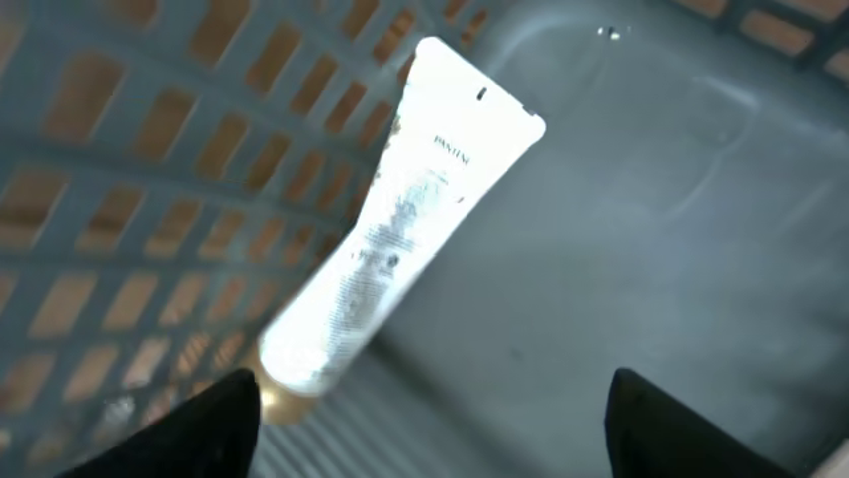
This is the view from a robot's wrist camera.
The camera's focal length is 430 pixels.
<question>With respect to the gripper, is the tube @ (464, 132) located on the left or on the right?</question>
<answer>right</answer>
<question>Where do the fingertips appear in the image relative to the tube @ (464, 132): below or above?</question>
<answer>below</answer>
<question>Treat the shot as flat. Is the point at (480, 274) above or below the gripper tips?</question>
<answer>above</answer>
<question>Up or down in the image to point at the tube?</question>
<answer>up</answer>
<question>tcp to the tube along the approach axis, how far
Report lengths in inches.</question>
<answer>5.4 inches</answer>
